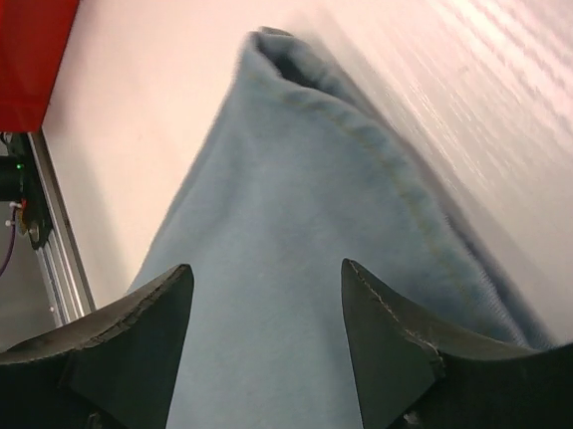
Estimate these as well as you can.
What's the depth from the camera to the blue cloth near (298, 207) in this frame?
Estimated at 204 millimetres.

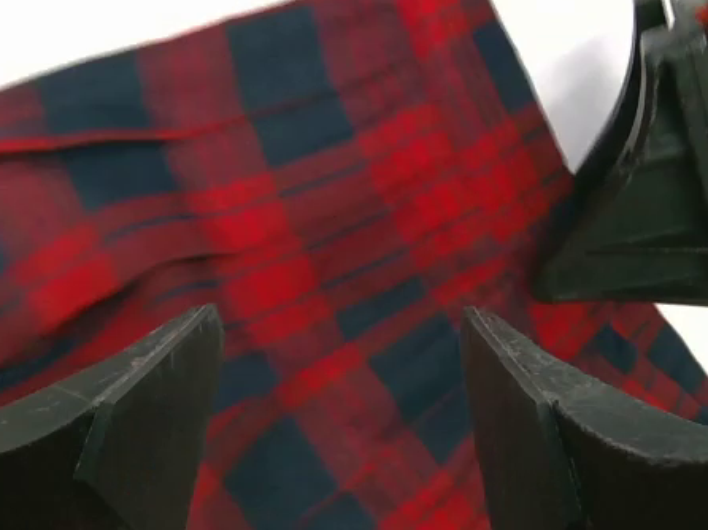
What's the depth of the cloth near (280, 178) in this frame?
Estimated at 274 millimetres.

